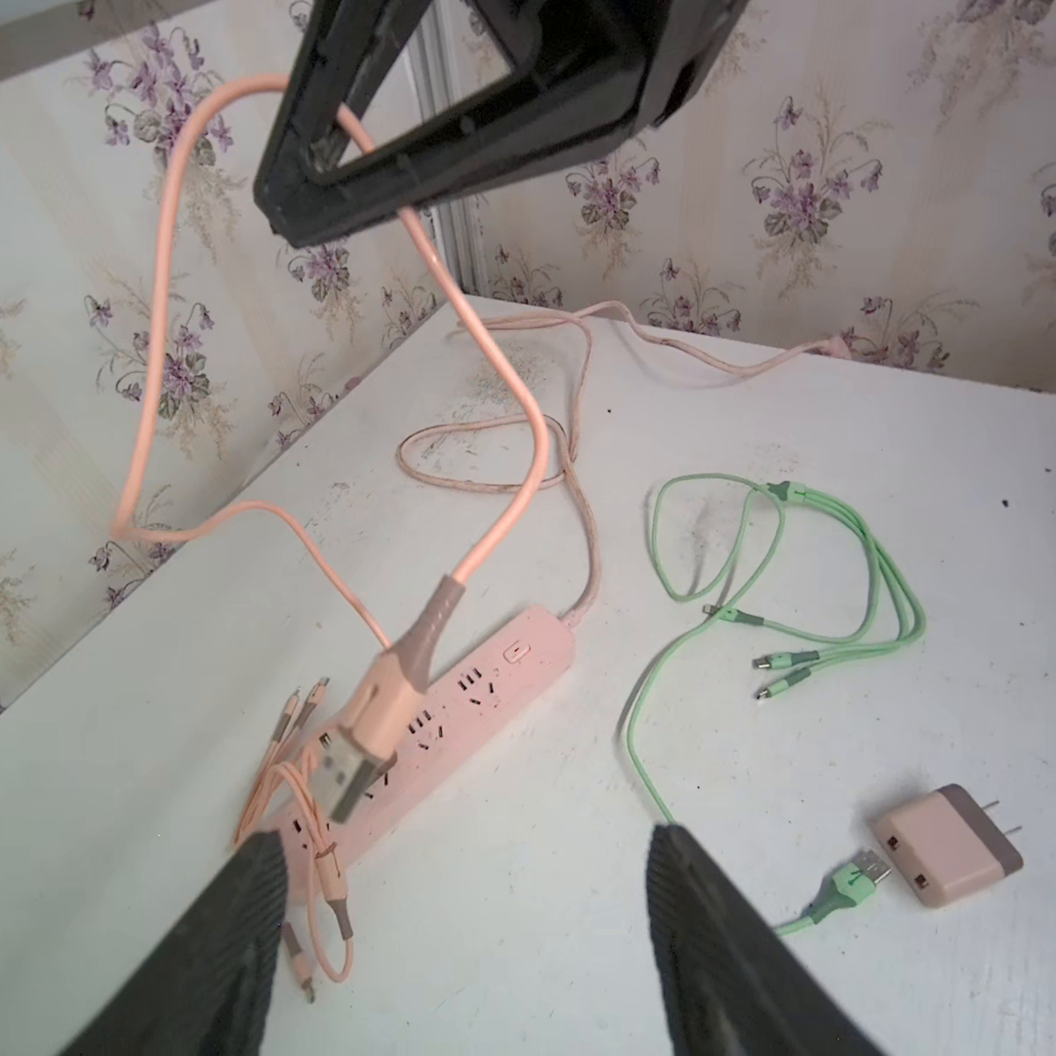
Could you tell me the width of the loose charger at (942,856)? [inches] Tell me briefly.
A gripper closing on the loose charger at (942,856) needs an opening of about 2.0 inches.
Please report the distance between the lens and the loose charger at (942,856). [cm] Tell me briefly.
The loose charger at (942,856) appears at a camera distance of 29.4 centimetres.
